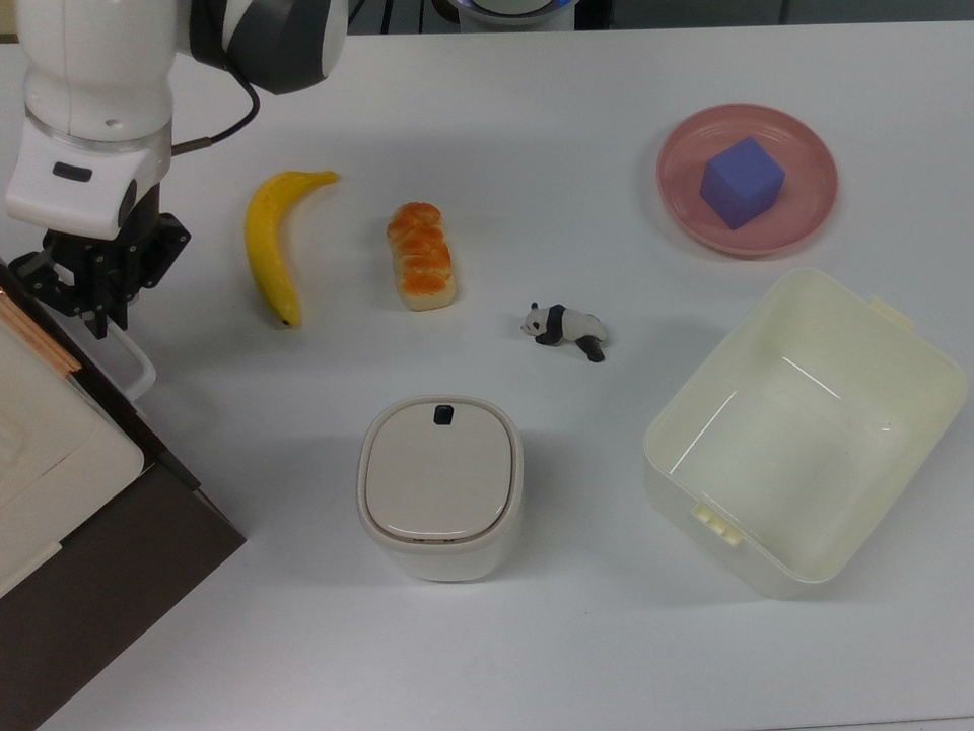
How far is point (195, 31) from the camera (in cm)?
59.4
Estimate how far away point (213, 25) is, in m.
0.59
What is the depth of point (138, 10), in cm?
51.4
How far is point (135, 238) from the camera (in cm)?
65.1
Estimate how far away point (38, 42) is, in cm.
51.7
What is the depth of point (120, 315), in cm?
74.3
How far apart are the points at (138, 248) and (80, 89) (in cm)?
17.3
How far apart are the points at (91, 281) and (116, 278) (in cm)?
4.6
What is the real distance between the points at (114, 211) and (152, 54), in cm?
10.1
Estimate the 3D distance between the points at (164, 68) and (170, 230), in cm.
19.4
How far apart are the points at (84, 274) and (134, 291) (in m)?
0.05
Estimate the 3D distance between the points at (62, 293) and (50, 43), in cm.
22.4
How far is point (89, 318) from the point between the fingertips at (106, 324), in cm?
3.1
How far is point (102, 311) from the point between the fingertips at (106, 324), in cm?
3.6
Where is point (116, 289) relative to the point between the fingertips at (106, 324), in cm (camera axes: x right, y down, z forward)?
2.2, -2.7, -2.5
